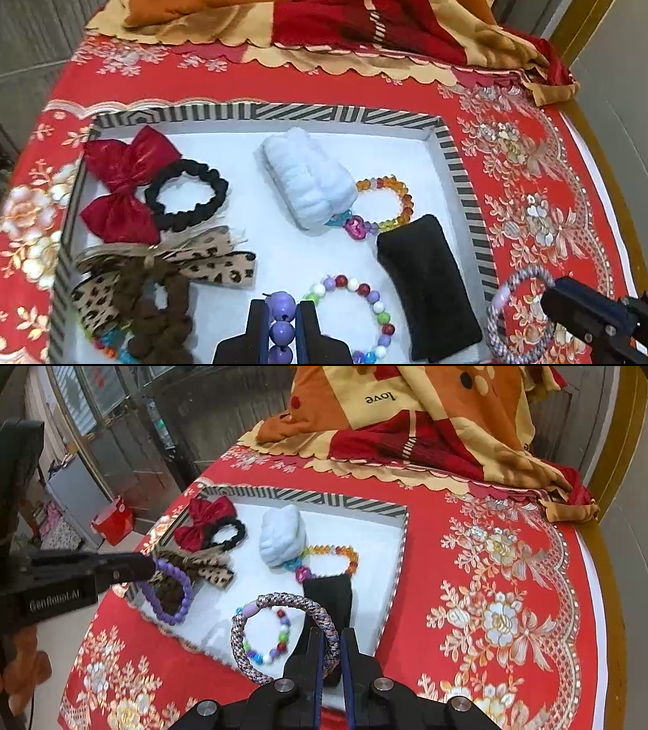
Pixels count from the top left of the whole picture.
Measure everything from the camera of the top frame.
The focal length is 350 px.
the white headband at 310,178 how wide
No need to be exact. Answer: 49 mm
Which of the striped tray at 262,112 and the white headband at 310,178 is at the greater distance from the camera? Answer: the striped tray
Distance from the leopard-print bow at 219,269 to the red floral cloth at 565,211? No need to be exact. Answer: 403 mm
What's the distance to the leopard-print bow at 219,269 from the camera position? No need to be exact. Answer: 243 mm
